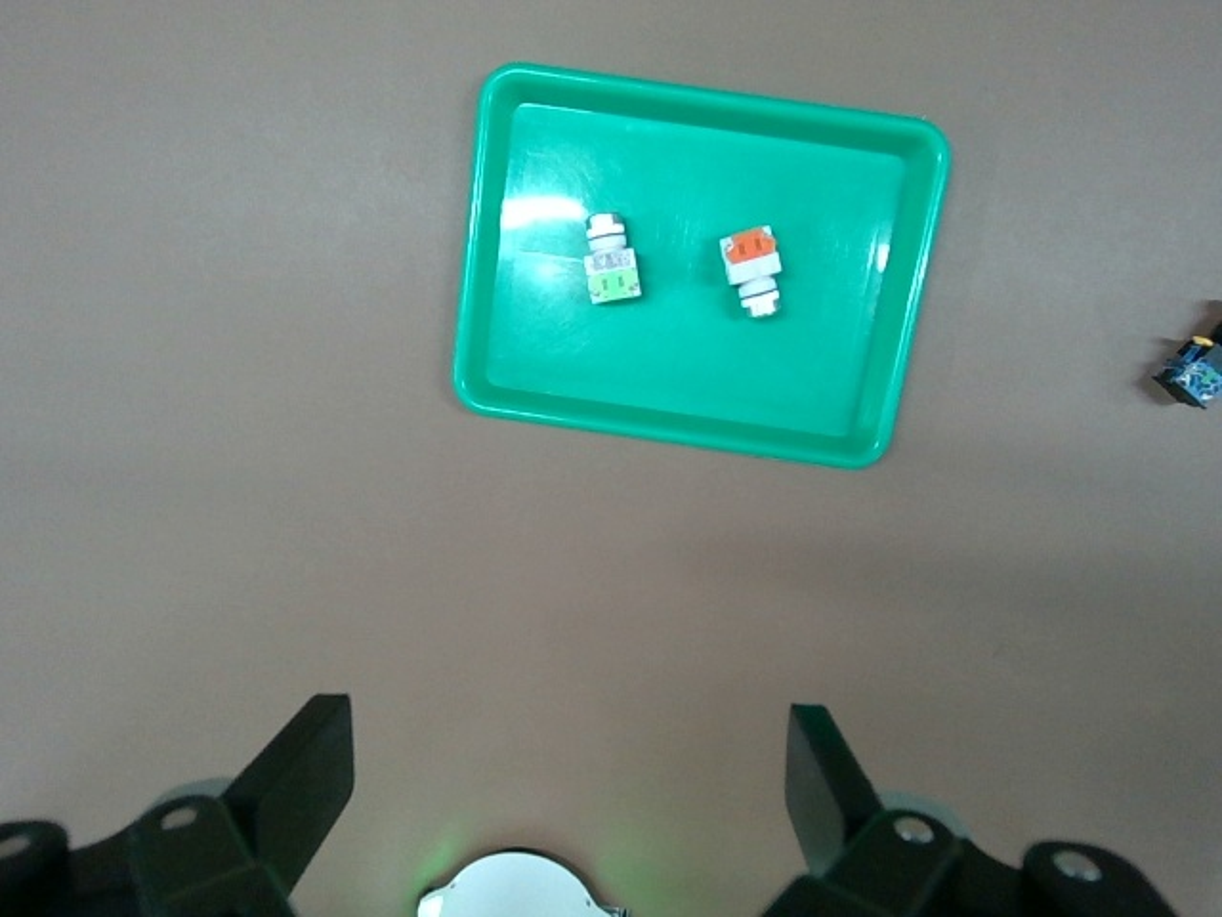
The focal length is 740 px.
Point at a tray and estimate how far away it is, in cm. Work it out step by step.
Pixel: (839, 383)
Opposite edges: (466, 236), (921, 298)
Span in the image = √((921 − 466)² + (298 − 236)²) = 459 px
Physical span ≈ 33.8 cm
Depth = focal length × physical span ÷ span in the image = 740 × 33.8 ÷ 459 = 54.5 cm
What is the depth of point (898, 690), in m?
0.63
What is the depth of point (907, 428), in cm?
58.4
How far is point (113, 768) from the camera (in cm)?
67.9
